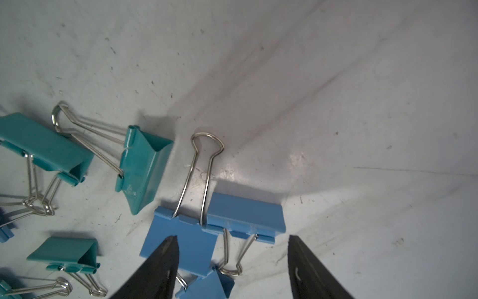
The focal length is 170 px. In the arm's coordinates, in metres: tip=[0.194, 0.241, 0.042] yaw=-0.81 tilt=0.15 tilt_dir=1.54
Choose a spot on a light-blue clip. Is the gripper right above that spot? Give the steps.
Light-blue clip: pixel (245, 214)
Spot straight below the gripper: (236, 227)
Offset right in the picture ≈ 0.005 m
Offset up in the picture ≈ 0.007 m
Picture right, in the arm's axes = (cos(yaw), sin(yaw)) = (cos(-0.81), sin(-0.81)) = (0.689, -0.724)
Picture up, in the arm's axes = (-sin(yaw), cos(yaw)) = (0.724, 0.689)
Move = offset right × picture right + offset up × picture up = 0.005 × (0.689, -0.724) + 0.007 × (0.724, 0.689) = (0.009, 0.001) m
Target = tip + move = (0.194, 0.241) + (0.009, 0.001) = (0.203, 0.242) m
Length of the move = √(0.009² + 0.001²) = 0.009 m
Lined up (within 0.02 m)? 0.009 < 0.02, so yes
